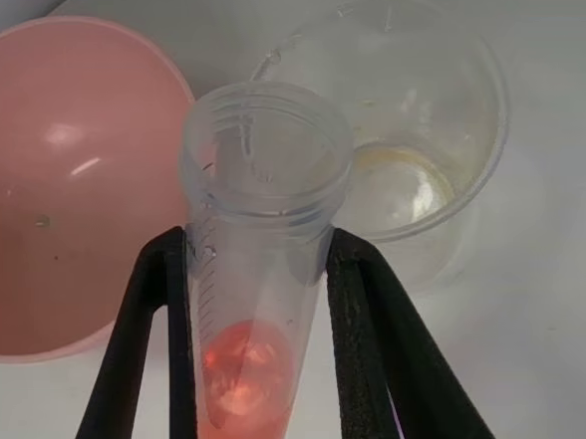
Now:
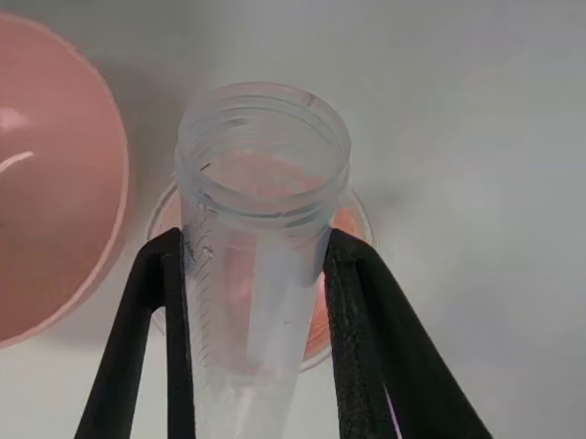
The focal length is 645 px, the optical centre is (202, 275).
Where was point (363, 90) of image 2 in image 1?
[404, 4]
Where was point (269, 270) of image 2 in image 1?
moved
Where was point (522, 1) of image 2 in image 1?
out of view
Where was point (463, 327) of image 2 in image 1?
out of view
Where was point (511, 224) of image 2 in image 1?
out of view
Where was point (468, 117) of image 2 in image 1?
out of view
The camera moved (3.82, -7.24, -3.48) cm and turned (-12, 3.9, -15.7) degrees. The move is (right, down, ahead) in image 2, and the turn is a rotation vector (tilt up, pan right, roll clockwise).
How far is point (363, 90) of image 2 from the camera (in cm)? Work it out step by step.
In image 1: (404, 4)
Lens distortion: small
With the camera's turn undone = (404, 4) rotated by (12, -3.9, 15.7) degrees = (466, -94)
Parallax in y = -94 - 90 = -184 px
Pixels from centre = -94 - 275 = -369 px
Depth = (focal length * move down - pixels from centre * move ahead) / parallax = (645 * (-7.24) - (-369) * (-3.48)) / (-184) = (-4669.8 - 1284.12) / (-184) = -5953.92 / (-184) = 32.4 cm
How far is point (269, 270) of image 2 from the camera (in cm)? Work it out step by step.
In image 1: it moved, so can't triangulate
Depth ≈ 11.9 cm
